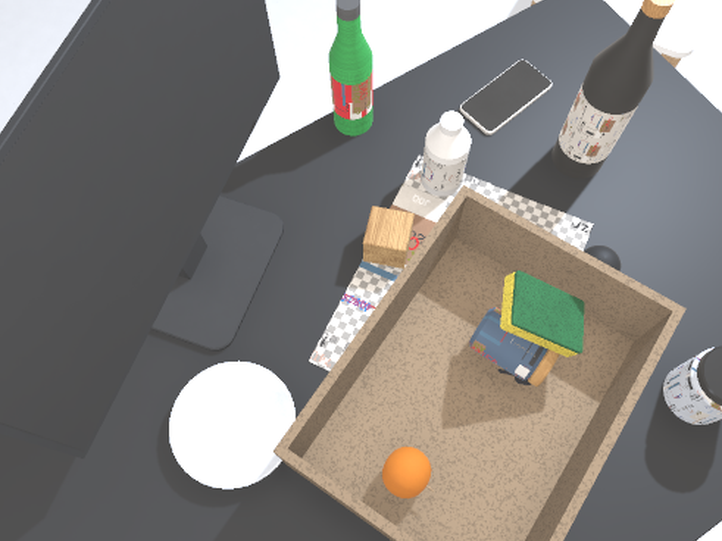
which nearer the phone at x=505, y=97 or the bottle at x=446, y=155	the bottle
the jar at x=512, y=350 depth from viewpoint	775 millimeters
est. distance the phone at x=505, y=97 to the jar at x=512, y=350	433 millimeters
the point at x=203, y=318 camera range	857 millimeters
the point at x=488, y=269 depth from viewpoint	886 millimeters
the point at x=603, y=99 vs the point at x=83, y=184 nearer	the point at x=83, y=184
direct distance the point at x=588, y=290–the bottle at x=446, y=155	255 millimeters
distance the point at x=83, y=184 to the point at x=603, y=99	609 millimeters
